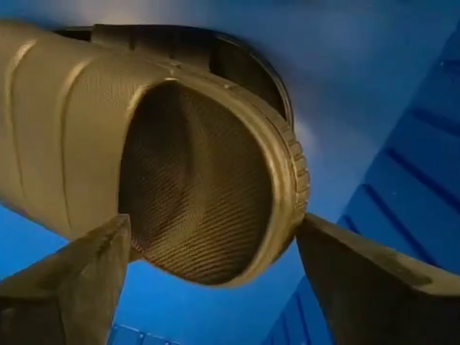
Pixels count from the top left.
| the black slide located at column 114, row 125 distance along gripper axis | 3.0 cm |
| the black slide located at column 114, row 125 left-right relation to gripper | left |
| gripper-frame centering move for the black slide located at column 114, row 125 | 4.0 cm left; 3.0 cm up |
